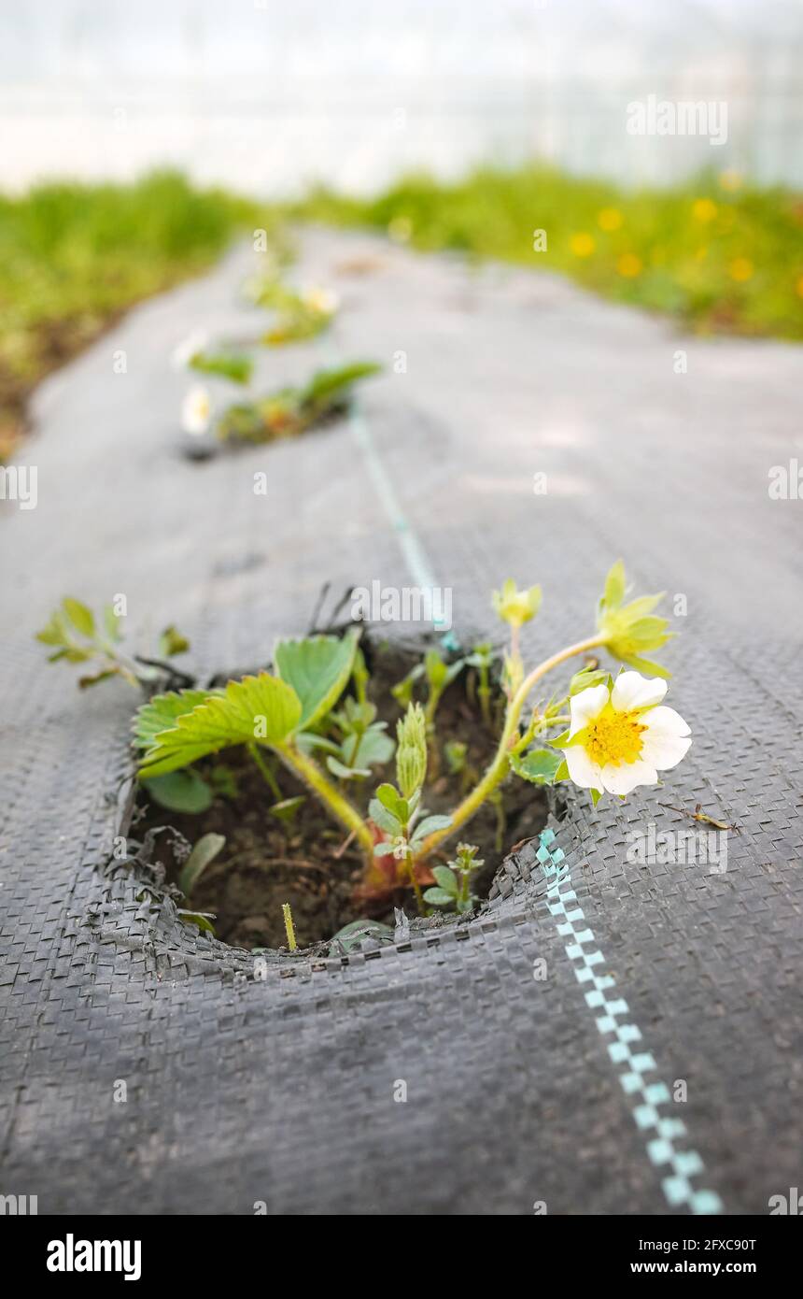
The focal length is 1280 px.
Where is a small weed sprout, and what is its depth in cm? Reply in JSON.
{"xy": [106, 646], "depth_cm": 33.3}
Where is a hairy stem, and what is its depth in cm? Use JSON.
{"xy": [505, 745], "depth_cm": 26.6}
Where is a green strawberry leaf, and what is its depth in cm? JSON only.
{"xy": [226, 723], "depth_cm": 27.1}
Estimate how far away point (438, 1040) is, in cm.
22.6
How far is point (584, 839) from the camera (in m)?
0.26
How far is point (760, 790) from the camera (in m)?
0.27
